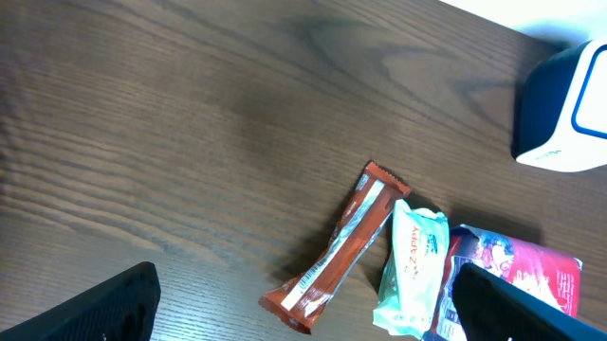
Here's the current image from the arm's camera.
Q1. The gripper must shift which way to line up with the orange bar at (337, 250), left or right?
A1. Right.

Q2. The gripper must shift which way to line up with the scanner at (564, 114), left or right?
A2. Right.

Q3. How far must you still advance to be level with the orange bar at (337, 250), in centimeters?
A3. 14.2 cm.

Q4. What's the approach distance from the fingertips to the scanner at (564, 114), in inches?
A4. 8.7 in.

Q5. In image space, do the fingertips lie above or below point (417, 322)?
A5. Above.

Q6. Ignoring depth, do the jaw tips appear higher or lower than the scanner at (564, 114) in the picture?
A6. Lower.

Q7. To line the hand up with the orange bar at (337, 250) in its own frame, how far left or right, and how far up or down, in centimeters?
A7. 2.8 cm to the right, 11.0 cm down.

